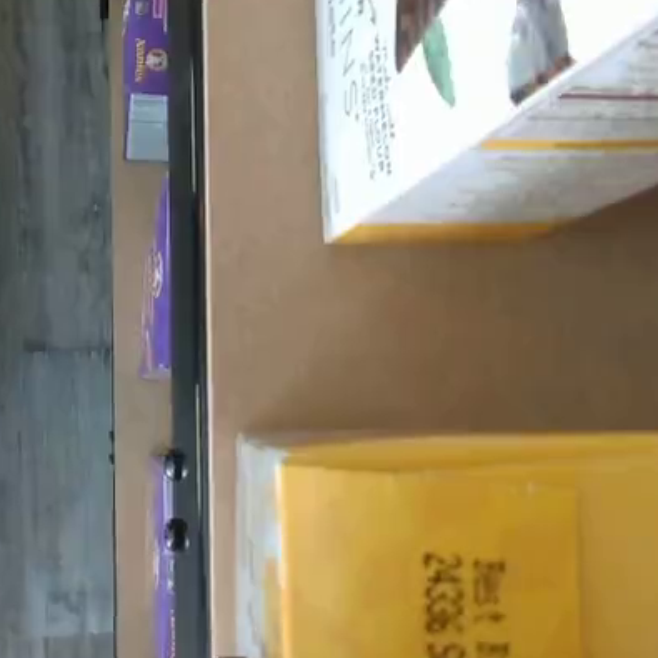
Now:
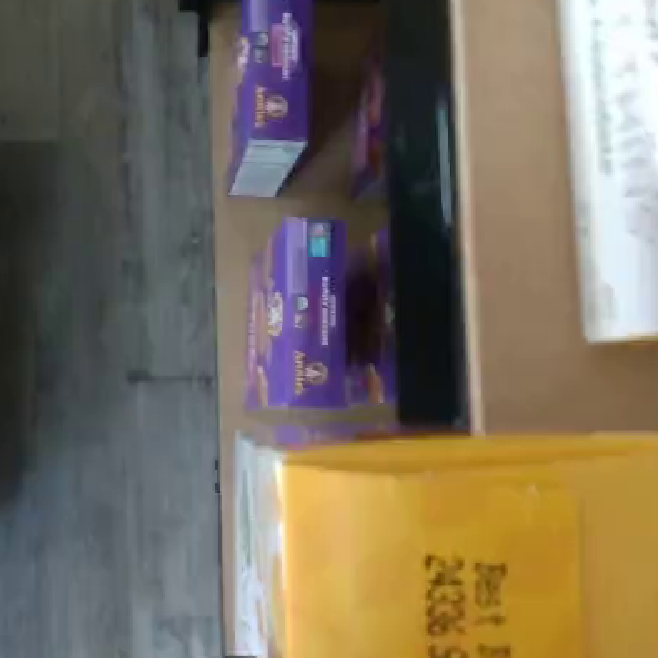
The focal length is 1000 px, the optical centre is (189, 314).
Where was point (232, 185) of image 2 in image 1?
[127, 148]
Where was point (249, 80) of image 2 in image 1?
[130, 33]
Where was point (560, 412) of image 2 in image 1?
[296, 317]
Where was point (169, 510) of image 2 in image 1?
[65, 483]
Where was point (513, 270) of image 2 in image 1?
[252, 167]
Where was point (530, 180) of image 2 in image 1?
[272, 72]
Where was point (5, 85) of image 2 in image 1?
out of view
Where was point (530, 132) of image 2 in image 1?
[274, 21]
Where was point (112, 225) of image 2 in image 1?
[10, 191]
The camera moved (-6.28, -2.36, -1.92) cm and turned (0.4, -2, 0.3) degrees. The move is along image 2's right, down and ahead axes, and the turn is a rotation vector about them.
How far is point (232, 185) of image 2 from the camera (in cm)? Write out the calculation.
Same point in image 1: (127, 148)
Lens distortion: small
Corrected for the turn = (127, 148) rotated by (-0.4, 2, -0.3) degrees = (161, 156)
Disparity in x = 161 - 232 = -71 px
Pixels from centre = 161 - 189 = -28 px
Depth = (focal length * move right - pixels from centre * move ahead) / disparity = (1000 * (-6.28) - (-28) * (-1.92)) / (-71) = (-6280 - 53.76) / (-71) = -6333.76 / (-71) = 89.2 cm
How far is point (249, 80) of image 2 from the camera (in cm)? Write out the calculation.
Same point in image 1: (130, 33)
Lens distortion: small
Corrected for the turn = (130, 33) rotated by (-0.4, 2, -0.3) degrees = (164, 41)
Disparity in x = 164 - 249 = -85 px
Pixels from centre = 164 - 189 = -25 px
Depth = (focal length * move right - pixels from centre * move ahead) / disparity = (1000 * (-6.28) - (-25) * (-1.92)) / (-85) = (-6280 - 48) / (-85) = -6328 / (-85) = 74.4 cm
